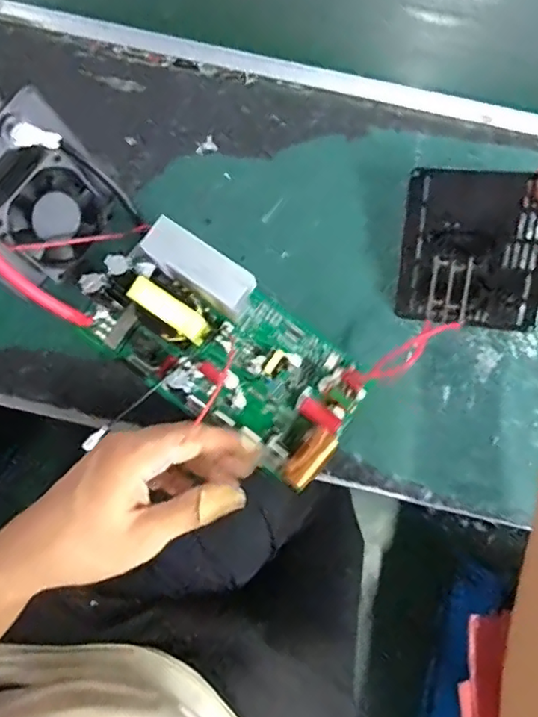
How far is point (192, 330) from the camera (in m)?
0.326
